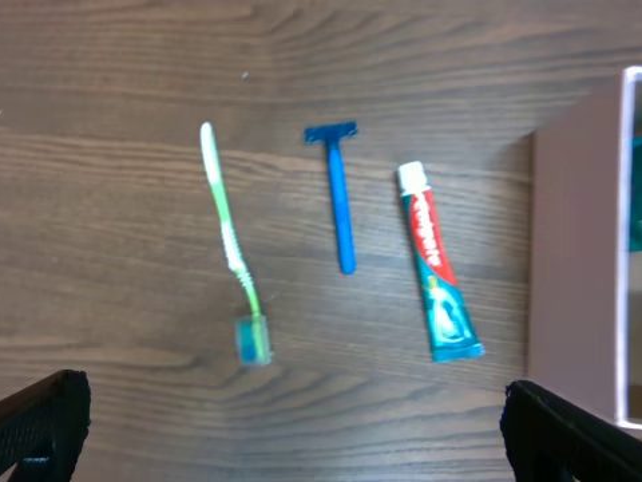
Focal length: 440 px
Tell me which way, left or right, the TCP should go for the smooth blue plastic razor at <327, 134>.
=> For the smooth blue plastic razor at <327, 134>, it's right.
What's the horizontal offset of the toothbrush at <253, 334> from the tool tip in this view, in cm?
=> Just about 3.0 centimeters left.
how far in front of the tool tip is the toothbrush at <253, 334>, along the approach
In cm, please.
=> 18.6 centimeters or so.
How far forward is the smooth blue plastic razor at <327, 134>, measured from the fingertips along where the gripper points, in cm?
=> 26.0 centimeters in the pointing direction.
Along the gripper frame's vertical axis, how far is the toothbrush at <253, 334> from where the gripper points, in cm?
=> The gripper's vertical error to the toothbrush at <253, 334>, expressed in its own frame, is 12.9 centimeters down.
